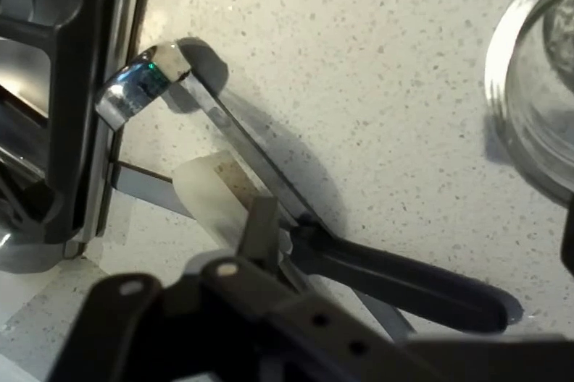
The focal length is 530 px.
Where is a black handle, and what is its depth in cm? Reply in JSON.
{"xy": [432, 292], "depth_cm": 30.1}
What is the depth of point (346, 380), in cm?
7.8
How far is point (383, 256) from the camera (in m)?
0.320
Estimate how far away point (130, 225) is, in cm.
42.5
